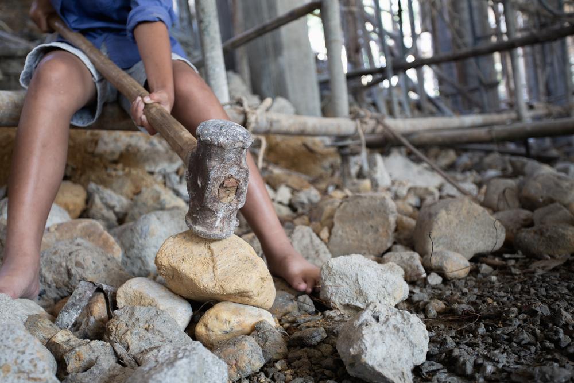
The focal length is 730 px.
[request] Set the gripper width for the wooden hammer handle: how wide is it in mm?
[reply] Approximately 32 mm.
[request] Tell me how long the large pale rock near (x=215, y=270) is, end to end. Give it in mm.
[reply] Somewhere around 183 mm.
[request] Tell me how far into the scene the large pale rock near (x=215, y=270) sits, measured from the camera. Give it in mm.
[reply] 1096 mm from the camera.
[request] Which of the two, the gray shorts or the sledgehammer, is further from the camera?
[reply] The gray shorts, I'd say.
